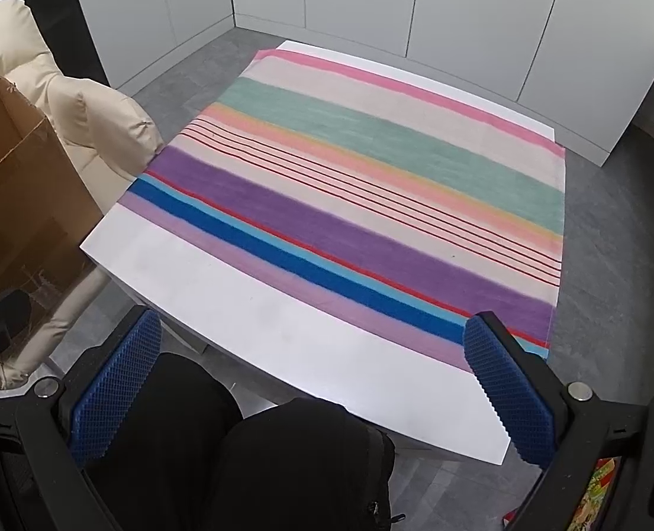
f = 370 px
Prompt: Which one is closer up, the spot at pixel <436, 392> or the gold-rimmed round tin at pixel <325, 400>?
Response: no gold-rimmed round tin in this image

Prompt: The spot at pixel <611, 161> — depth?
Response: approx. 1130 millimeters

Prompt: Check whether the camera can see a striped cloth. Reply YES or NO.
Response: YES

